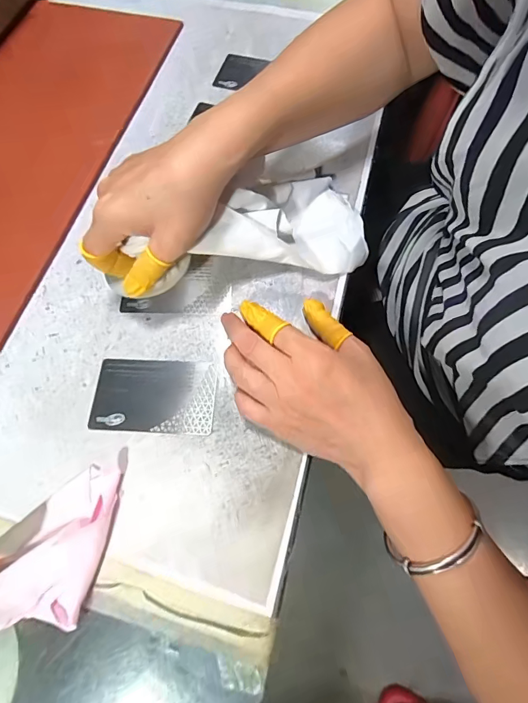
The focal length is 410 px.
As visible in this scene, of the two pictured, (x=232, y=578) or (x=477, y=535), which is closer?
(x=477, y=535)

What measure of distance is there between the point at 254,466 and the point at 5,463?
0.566ft

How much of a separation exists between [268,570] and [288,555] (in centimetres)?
1.4

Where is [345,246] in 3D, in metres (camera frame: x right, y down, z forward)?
(0.068, -0.089, 0.321)

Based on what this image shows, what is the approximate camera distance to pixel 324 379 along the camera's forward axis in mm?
259

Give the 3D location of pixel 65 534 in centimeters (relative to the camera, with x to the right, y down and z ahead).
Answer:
(-11.9, 10.5, 28.2)

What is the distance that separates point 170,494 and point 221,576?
0.189 feet

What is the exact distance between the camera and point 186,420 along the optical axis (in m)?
0.306

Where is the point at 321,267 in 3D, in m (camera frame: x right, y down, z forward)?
(0.046, -0.069, 0.312)

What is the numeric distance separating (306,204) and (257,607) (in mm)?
278

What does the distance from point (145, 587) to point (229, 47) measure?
1.591 ft

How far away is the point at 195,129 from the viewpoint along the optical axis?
23.5 centimetres

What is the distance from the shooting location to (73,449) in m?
0.308

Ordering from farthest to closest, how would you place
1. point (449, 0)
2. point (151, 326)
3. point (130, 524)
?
1. point (151, 326)
2. point (130, 524)
3. point (449, 0)

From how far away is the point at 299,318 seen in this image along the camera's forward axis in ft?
1.044

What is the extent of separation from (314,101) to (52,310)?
259 mm

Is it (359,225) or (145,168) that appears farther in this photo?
(359,225)

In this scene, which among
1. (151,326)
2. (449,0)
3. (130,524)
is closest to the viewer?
(449,0)

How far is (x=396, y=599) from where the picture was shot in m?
0.983

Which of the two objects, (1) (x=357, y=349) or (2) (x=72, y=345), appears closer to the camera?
(1) (x=357, y=349)

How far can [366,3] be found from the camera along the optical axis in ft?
0.791

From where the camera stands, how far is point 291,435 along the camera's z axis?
0.914 feet

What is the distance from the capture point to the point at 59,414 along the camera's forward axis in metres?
0.315
